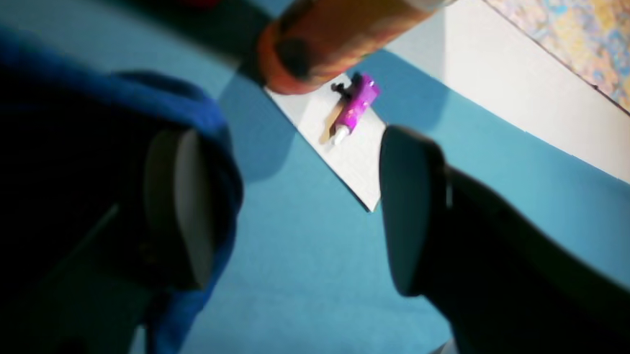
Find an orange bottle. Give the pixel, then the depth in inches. column 353, row 8, 8.8 in
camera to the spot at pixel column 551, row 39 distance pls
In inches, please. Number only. 25.0
